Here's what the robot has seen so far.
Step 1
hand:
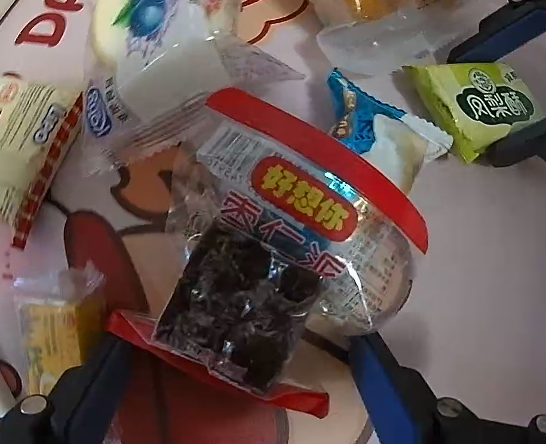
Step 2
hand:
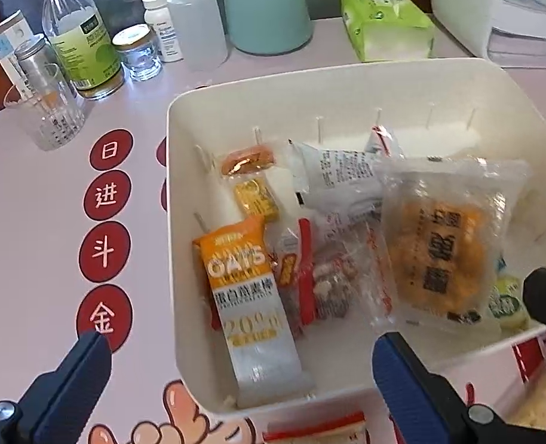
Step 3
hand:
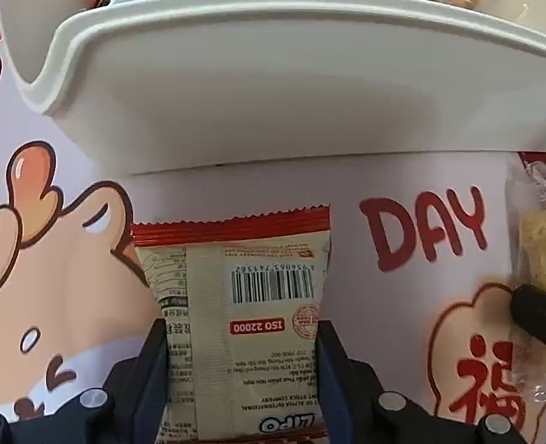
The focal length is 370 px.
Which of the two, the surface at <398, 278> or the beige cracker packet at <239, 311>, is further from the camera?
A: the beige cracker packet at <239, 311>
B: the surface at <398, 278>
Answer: B: the surface at <398, 278>
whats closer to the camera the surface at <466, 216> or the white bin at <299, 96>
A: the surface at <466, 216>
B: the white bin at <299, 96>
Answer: B: the white bin at <299, 96>
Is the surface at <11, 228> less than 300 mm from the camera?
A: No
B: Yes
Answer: B: Yes
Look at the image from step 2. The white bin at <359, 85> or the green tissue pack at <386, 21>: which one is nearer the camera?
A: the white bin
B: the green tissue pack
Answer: A: the white bin
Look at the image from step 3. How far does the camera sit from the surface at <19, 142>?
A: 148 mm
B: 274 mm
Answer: A: 148 mm
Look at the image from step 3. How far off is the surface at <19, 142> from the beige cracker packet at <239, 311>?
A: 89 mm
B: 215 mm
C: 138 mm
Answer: C: 138 mm
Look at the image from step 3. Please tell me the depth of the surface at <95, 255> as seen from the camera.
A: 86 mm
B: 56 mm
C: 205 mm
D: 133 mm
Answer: D: 133 mm
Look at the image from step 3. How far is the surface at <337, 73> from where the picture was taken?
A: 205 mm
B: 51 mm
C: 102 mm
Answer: C: 102 mm
